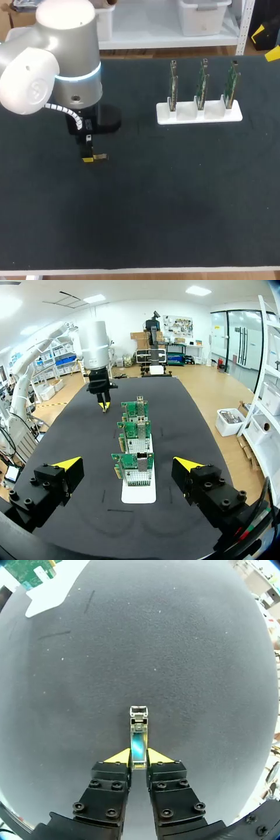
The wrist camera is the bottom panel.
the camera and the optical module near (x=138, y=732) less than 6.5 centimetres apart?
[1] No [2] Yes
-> [1] No
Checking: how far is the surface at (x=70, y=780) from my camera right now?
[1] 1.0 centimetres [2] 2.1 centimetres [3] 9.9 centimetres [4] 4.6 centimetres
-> [3] 9.9 centimetres
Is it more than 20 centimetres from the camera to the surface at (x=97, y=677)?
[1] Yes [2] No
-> [2] No
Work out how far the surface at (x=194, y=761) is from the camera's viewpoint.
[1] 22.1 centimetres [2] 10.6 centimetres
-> [2] 10.6 centimetres
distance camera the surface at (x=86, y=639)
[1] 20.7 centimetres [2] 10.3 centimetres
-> [2] 10.3 centimetres
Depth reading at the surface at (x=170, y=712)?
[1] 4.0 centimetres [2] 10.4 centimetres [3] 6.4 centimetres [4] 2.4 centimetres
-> [2] 10.4 centimetres
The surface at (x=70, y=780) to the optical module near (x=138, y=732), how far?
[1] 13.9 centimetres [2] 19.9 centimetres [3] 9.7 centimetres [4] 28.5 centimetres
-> [3] 9.7 centimetres
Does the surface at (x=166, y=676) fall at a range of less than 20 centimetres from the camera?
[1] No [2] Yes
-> [2] Yes
